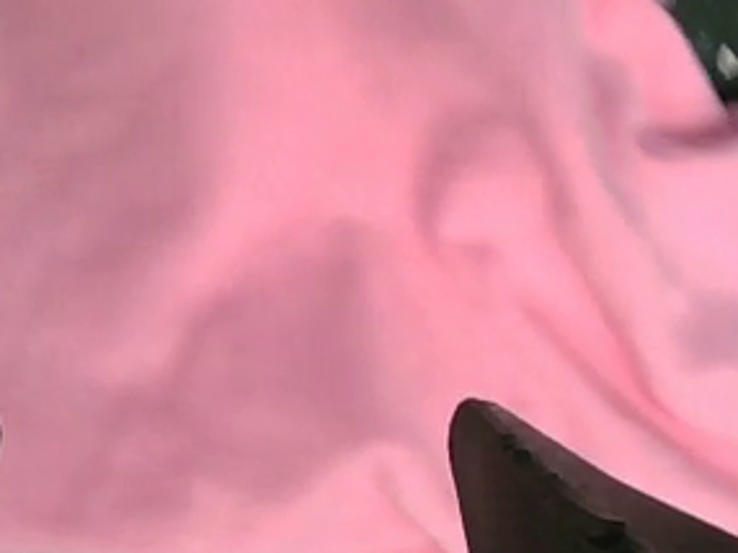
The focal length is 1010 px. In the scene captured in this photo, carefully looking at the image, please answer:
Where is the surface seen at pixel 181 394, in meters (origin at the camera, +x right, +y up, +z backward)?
(-0.046, -0.029, -0.241)

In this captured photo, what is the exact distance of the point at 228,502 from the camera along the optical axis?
0.251m

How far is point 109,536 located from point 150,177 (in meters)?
0.091

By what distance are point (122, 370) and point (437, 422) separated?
0.273ft

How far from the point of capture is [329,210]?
0.802 ft

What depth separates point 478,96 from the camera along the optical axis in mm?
246

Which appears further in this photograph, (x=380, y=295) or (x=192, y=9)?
(x=380, y=295)

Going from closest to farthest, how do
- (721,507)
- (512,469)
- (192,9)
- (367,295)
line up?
(512,469), (192,9), (367,295), (721,507)

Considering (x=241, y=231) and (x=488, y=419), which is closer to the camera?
(x=488, y=419)

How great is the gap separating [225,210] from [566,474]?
132 mm

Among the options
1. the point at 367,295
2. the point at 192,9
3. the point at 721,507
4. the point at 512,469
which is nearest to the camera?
the point at 512,469

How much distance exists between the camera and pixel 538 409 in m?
0.280

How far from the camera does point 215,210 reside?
229 mm

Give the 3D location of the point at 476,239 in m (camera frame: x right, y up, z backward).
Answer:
(0.026, 0.009, -0.257)

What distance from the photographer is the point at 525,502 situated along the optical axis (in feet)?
0.393

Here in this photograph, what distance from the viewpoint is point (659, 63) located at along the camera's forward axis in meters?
0.268

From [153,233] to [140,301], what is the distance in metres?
0.016

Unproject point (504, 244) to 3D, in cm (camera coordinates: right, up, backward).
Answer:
(3.3, 0.8, -26.0)

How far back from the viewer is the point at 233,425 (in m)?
0.247

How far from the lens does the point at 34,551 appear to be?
0.240 metres

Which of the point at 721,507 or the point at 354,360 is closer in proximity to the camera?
the point at 354,360

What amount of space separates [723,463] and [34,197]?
0.704 ft
